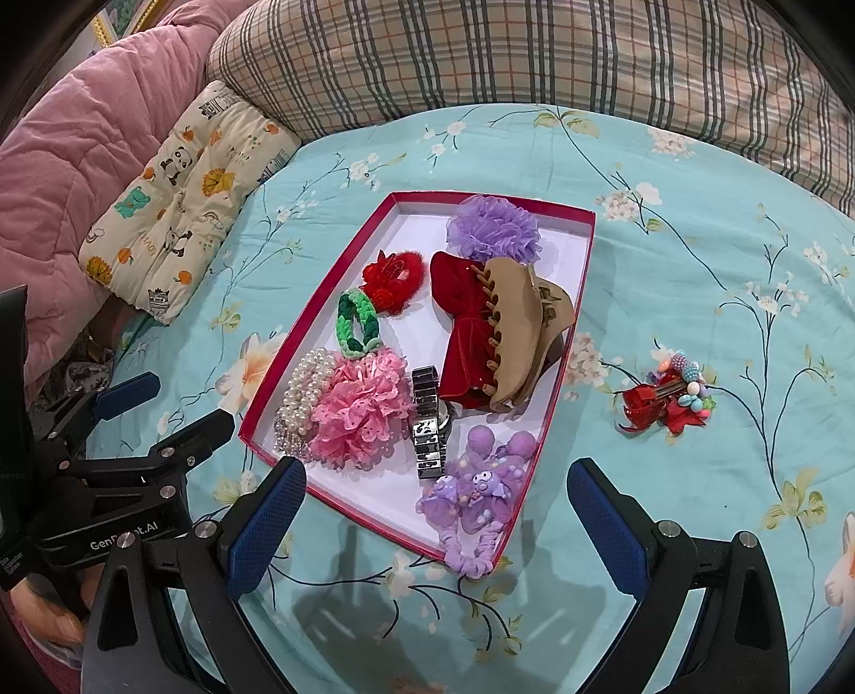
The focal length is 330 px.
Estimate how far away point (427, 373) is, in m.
0.22
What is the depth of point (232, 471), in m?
0.23
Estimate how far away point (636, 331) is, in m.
0.22
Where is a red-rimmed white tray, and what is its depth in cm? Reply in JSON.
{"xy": [316, 315], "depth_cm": 27.9}
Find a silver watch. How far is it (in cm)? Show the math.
Location: (430, 422)
Opposite edges: (411, 423), (451, 423)
Size in the image = 451 - 411 = 40 px
Real size ≈ 2.5 cm
Distance from the camera = focal length * real size / size in the image = 330 * 2.5 / 40 = 20.6 cm
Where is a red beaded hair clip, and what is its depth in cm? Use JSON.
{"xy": [668, 393], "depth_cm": 18.0}
